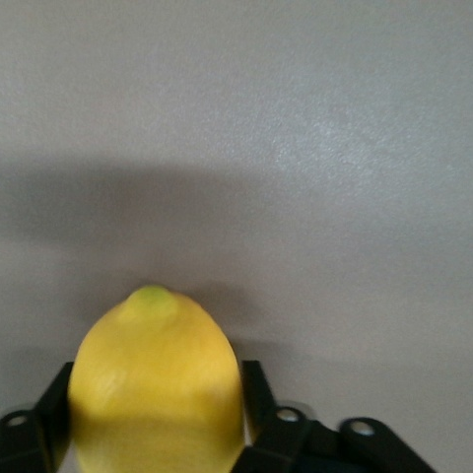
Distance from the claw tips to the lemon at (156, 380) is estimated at 5.0 cm.
